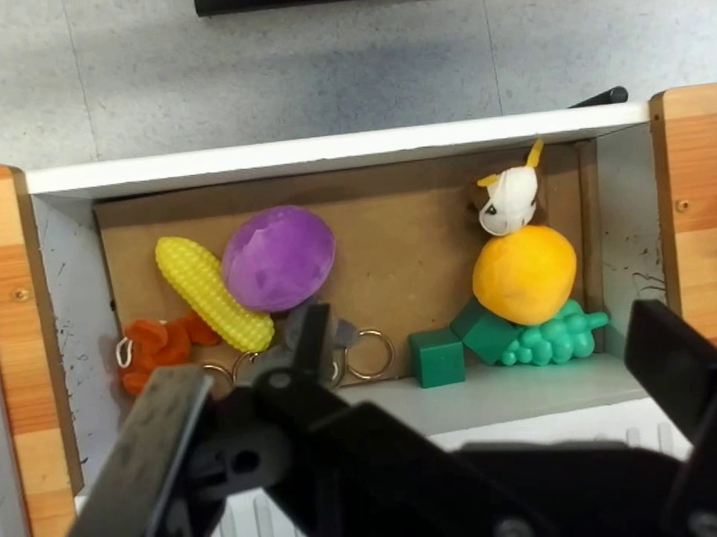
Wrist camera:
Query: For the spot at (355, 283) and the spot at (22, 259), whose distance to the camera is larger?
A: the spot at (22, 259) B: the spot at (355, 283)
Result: B
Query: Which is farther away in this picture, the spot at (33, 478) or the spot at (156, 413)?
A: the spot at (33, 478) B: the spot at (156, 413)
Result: A
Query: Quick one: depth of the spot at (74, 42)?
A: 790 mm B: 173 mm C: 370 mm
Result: A
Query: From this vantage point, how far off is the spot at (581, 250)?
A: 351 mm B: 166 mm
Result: A
